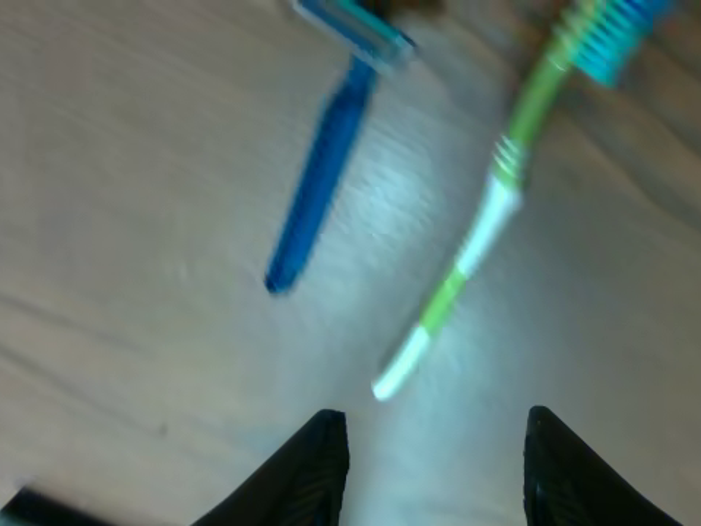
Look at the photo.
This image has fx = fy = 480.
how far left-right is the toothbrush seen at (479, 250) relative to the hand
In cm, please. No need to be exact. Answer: 2cm right.
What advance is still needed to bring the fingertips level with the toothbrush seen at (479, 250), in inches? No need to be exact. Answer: Roughly 3in.
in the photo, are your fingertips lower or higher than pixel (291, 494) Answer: Higher.
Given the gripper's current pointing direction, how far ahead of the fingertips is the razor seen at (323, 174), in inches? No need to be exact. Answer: Roughly 4in.
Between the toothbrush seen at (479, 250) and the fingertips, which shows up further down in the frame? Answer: The fingertips.
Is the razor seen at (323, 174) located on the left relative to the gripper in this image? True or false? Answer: True.
